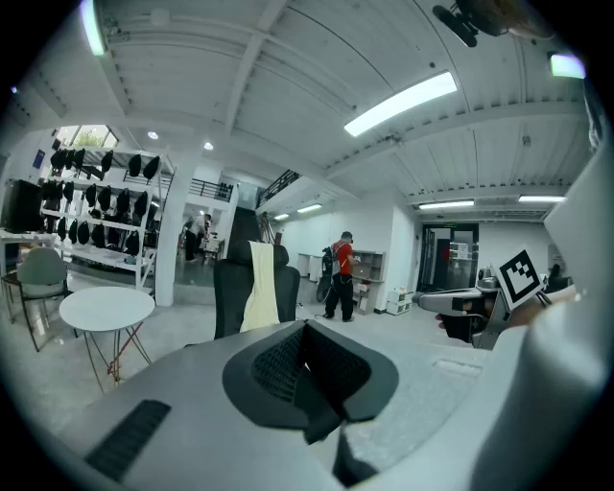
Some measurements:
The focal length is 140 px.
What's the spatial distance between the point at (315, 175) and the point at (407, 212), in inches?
Roughly 102.2 inches in a straight line.
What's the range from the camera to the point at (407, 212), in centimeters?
About 330.7 centimeters.
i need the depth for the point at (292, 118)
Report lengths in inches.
Close to 65.6 inches.
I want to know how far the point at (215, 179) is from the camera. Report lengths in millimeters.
It's 6545 millimeters away.
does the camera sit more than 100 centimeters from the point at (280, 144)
Yep.
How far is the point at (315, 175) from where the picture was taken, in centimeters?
276.0 centimeters, roughly.
